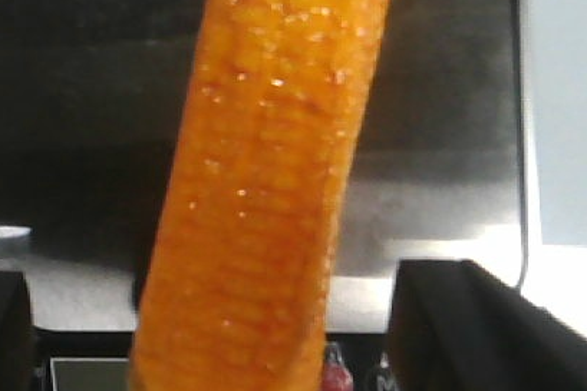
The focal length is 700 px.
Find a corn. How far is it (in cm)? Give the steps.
Location: (231, 328)
Opposite edges: (180, 131), (349, 163)
Apparent size = √((349 − 180)² + (163 − 131)²) = 172 px
Real size ≈ 3.4 cm
Distance from the camera = focal length × real size / apparent size = 700 × 3.4 / 172 = 13.8 cm
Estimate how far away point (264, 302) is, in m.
0.136
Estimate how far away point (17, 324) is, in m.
0.105
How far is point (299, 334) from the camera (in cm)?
13.7
